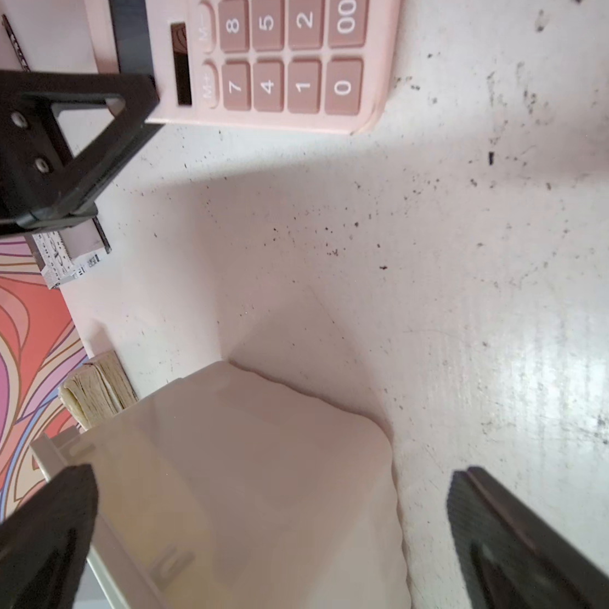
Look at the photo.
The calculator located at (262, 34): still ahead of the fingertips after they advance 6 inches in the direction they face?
Nope.
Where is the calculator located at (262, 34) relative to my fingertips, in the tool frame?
Left: 0.3 inches / up: 4.1 inches / forward: 4.5 inches.
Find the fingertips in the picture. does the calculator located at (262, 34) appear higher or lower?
Higher.
